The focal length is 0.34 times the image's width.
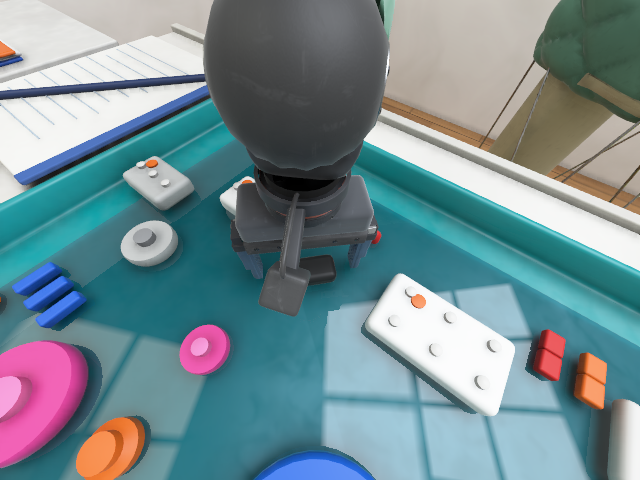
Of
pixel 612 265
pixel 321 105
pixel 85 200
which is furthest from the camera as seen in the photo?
pixel 85 200

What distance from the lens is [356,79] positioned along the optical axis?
3.65 inches

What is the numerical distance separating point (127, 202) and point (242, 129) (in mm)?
373

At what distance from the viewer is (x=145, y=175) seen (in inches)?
13.92

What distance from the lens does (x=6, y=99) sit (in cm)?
48.9

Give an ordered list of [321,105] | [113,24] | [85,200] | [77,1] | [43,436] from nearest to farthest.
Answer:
[321,105], [43,436], [85,200], [77,1], [113,24]

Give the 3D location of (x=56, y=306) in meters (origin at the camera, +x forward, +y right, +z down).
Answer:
(0.265, -0.291, 0.073)

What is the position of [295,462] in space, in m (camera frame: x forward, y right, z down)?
(0.198, -0.020, 0.184)

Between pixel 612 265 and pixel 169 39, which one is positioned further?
pixel 169 39

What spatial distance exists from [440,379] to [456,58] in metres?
2.015

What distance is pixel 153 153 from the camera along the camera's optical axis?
41.0cm

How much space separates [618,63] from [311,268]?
0.816 metres

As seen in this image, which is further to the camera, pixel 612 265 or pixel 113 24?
pixel 113 24

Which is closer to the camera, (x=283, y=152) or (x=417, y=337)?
(x=283, y=152)

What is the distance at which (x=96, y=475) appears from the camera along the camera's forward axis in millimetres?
194

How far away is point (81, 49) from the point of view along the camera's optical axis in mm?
632

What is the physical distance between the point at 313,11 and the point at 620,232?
1.879 ft

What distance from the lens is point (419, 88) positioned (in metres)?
1.800

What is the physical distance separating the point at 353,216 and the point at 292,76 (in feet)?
0.388

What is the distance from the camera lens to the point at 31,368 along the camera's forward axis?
227 mm

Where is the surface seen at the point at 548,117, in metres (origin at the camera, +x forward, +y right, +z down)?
(0.719, 0.686, -0.368)

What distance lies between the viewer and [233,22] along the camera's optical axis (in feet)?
0.277

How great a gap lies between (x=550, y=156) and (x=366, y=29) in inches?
44.05
